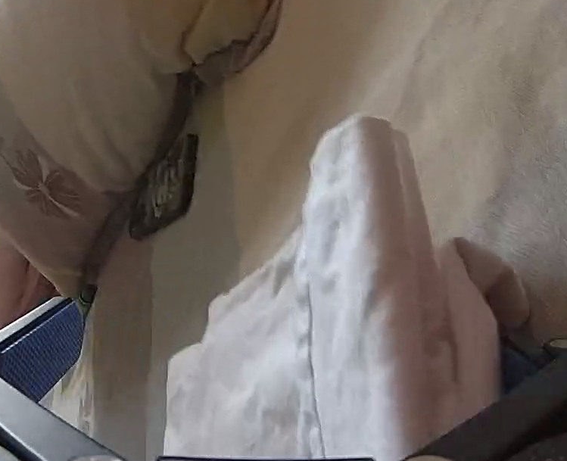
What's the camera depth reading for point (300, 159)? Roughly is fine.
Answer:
30 centimetres.
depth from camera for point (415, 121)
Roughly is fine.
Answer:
21 centimetres.
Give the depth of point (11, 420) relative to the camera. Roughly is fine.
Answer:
7 centimetres.
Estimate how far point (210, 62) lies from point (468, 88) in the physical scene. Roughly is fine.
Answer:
32 centimetres.
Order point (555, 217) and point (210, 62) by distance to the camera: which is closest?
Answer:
Point (555, 217).
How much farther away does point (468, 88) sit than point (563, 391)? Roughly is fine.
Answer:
11 centimetres.
